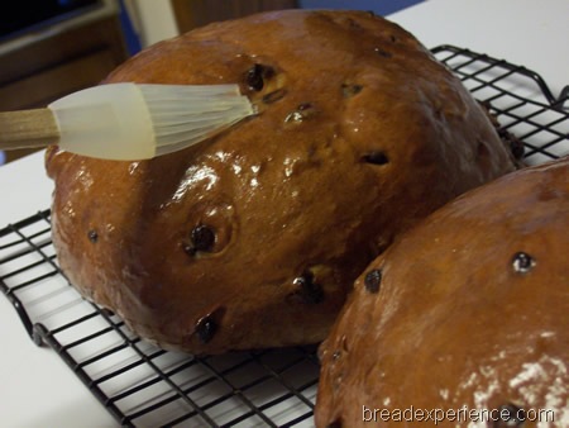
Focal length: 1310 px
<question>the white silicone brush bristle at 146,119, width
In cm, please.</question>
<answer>2.9 cm</answer>
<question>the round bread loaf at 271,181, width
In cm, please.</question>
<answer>18.9 cm</answer>
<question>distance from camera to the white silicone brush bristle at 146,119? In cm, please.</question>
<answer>54.2 cm</answer>
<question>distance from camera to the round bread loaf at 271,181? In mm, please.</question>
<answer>564 mm</answer>
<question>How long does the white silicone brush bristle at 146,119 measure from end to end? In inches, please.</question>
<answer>3.2 in</answer>
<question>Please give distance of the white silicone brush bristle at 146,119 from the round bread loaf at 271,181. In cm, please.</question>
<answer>6.1 cm</answer>
